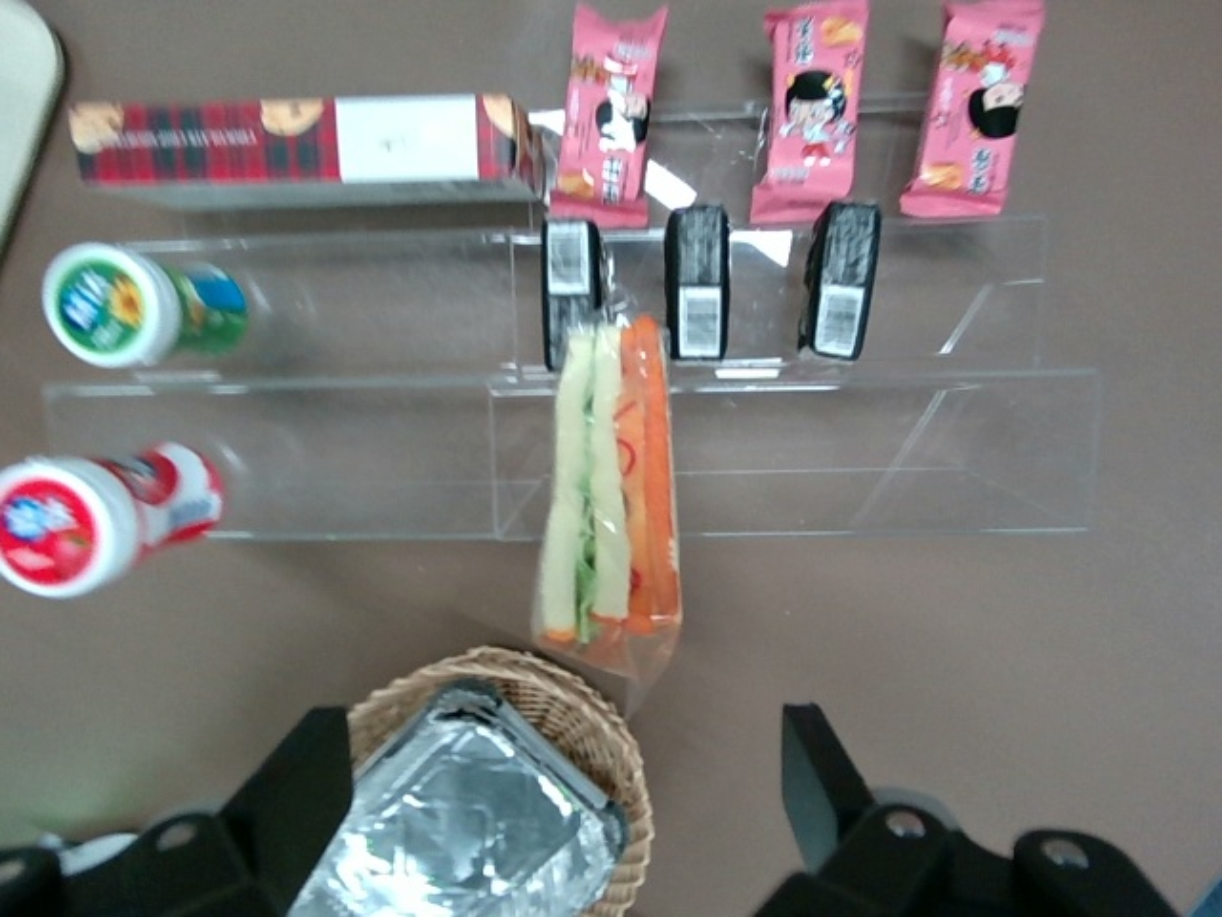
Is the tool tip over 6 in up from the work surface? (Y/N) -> Y
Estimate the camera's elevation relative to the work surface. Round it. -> The camera is 20 in above the work surface.
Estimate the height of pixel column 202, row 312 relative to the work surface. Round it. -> Relative to the work surface, the height of pixel column 202, row 312 is 5 in.
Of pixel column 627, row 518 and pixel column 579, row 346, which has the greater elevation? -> Of pixel column 627, row 518 and pixel column 579, row 346, pixel column 627, row 518 is higher.
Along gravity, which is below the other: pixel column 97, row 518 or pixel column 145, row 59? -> The one that's lower is pixel column 145, row 59.
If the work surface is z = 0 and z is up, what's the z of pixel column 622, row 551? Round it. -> Measured up from the work surface, pixel column 622, row 551 is at 9 in.
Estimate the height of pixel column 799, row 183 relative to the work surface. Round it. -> Measured up from the work surface, pixel column 799, row 183 is at 3 in.
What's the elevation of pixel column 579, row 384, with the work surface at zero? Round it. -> Pixel column 579, row 384 is 7 in above the work surface.
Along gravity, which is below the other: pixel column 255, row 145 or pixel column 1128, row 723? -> Of pixel column 255, row 145 and pixel column 1128, row 723, pixel column 1128, row 723 is lower.
